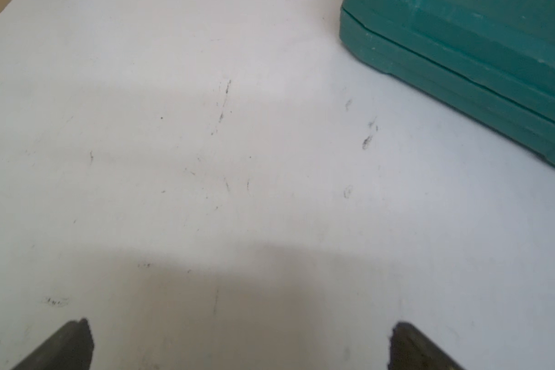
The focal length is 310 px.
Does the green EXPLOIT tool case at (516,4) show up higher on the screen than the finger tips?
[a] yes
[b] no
a
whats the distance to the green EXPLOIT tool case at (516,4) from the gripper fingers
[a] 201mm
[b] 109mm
a
